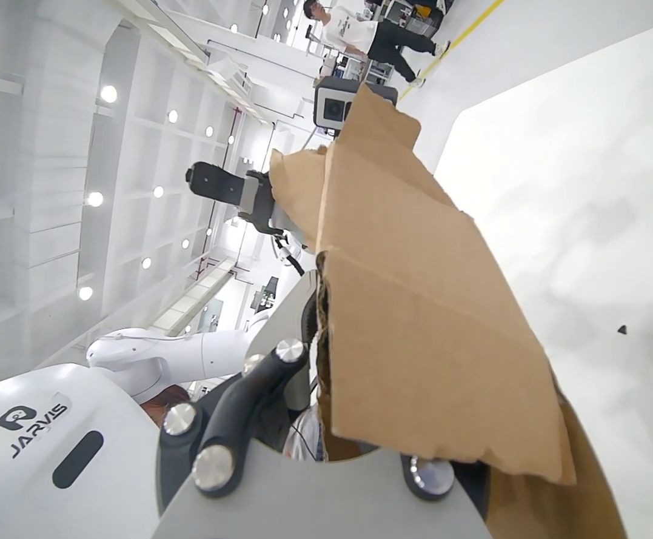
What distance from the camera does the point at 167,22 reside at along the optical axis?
353.0 centimetres

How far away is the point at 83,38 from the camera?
127.42 inches

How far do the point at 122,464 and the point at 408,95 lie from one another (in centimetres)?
346.6

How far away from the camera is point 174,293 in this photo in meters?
6.063

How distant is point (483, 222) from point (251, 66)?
5003 millimetres

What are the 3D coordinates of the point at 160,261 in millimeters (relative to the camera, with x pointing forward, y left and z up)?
(5560, 3194, 159)

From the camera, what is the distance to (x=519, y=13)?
4.271 ft

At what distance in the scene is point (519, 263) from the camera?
13.13 inches

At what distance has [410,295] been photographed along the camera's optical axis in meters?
0.075

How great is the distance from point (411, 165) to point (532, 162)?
0.346m

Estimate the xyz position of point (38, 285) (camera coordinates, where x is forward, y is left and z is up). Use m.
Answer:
(3.633, 3.770, -0.214)

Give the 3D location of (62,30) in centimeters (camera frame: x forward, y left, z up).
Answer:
(299.0, 306.2, 275.5)

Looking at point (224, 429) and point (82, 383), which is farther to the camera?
point (82, 383)

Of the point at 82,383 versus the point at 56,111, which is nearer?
the point at 82,383

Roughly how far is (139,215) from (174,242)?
1.088 m

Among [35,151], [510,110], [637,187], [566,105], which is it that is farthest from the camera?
[35,151]

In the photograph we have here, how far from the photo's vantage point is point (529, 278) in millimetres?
313

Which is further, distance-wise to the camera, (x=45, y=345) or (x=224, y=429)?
(x=45, y=345)

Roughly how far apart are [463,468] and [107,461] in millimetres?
428

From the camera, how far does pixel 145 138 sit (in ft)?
14.478

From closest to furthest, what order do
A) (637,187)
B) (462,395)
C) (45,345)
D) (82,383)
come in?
(462,395)
(637,187)
(82,383)
(45,345)

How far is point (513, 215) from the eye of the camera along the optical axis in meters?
0.364

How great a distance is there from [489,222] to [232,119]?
7.079 meters
